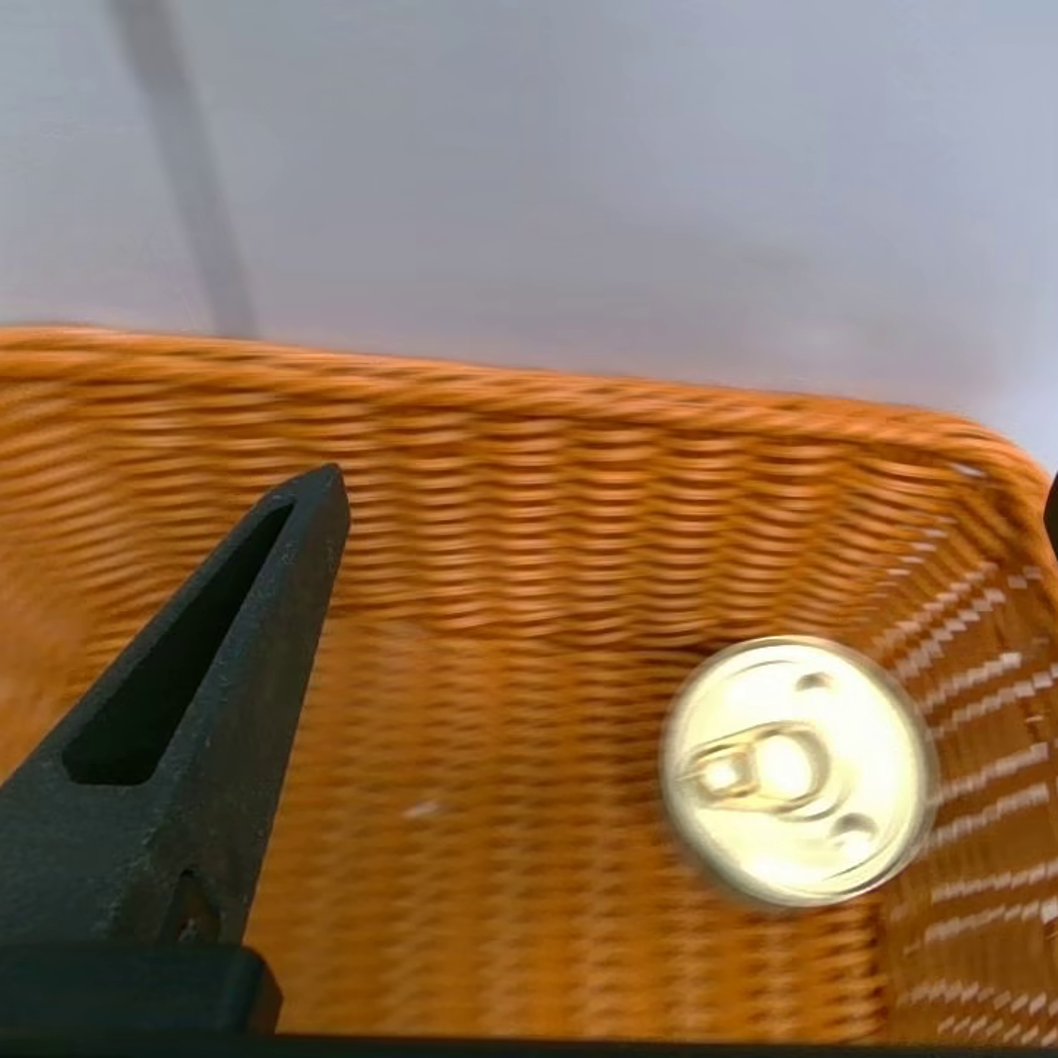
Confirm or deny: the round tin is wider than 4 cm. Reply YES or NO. YES
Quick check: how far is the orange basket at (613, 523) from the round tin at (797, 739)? around 7.6 cm
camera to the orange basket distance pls around 26.5 cm
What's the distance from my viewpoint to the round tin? around 24.0 cm
